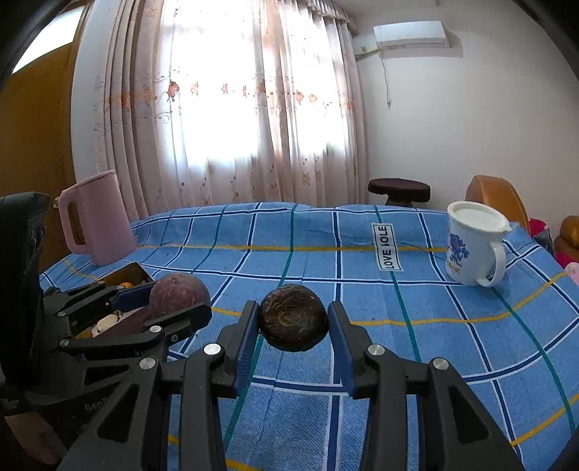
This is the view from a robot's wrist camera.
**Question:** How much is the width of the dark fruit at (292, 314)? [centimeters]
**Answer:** Width-wise, the dark fruit at (292, 314) comes in at 3.6 centimeters.

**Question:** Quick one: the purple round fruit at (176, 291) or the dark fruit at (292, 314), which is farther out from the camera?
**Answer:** For the dark fruit at (292, 314) versus the purple round fruit at (176, 291), the deeper object is the purple round fruit.

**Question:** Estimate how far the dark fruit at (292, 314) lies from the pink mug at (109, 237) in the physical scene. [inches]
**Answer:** The actual distance between the pink mug at (109, 237) and the dark fruit at (292, 314) is close to 20.3 inches.

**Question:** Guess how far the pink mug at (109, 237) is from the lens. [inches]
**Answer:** Seen from the camera, the pink mug at (109, 237) lies at a depth of 15.4 inches.

